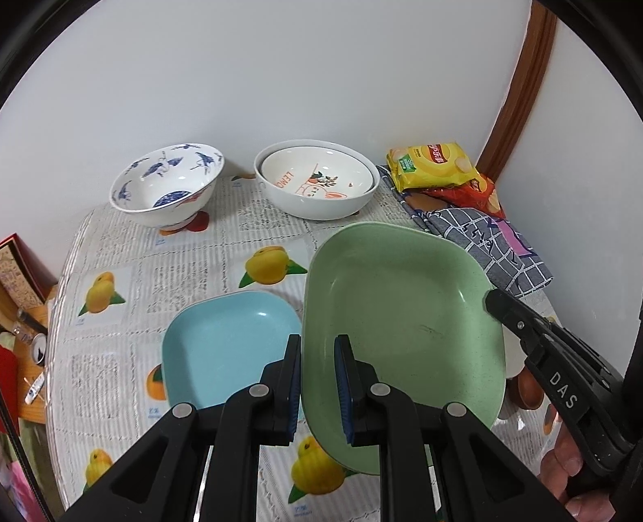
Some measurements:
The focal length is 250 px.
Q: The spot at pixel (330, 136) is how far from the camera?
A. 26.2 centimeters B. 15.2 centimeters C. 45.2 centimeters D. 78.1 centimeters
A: C
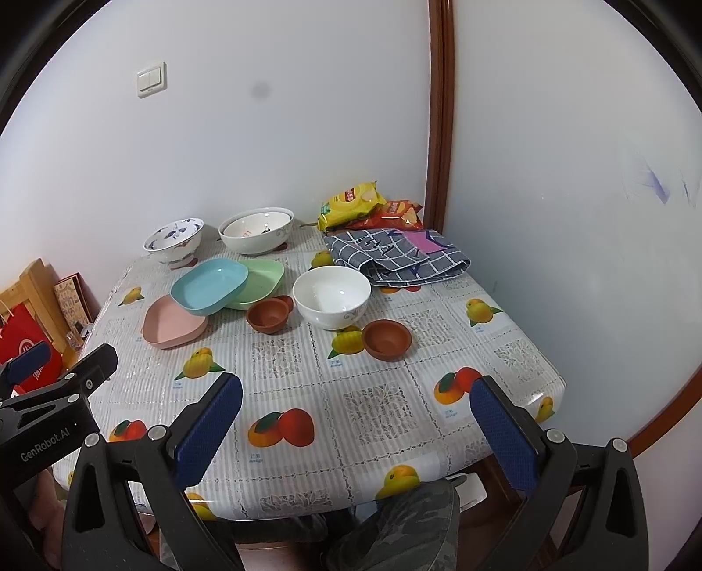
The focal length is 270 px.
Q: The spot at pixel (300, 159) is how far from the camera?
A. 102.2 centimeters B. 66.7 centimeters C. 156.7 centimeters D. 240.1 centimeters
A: B
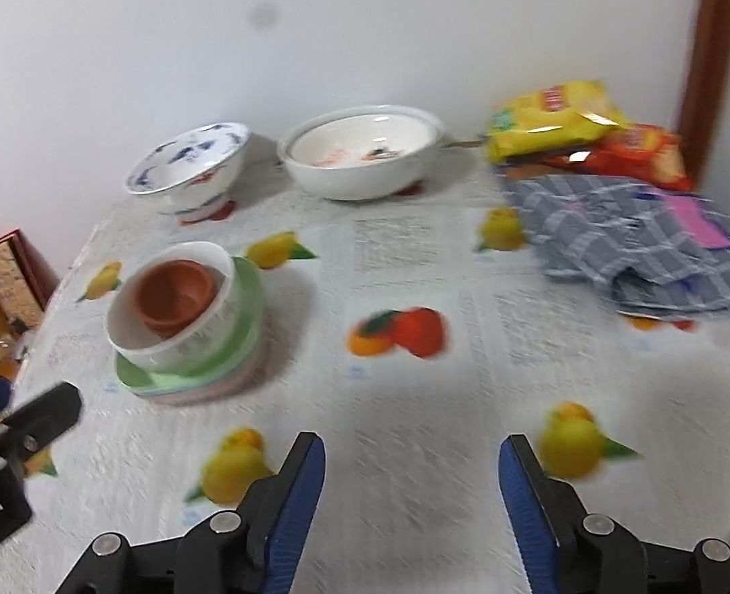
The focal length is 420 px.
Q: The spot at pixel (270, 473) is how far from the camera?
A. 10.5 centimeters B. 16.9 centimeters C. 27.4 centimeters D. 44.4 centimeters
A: C
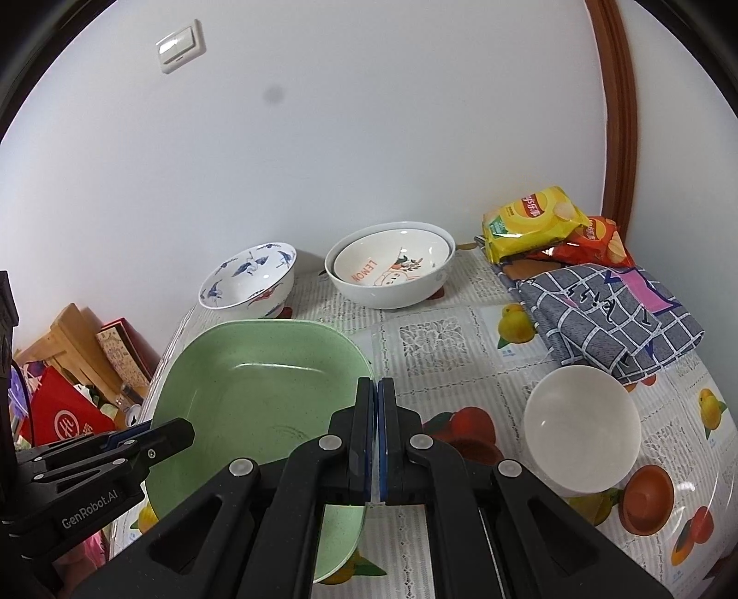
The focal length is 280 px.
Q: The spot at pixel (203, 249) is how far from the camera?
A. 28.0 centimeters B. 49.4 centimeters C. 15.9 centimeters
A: B
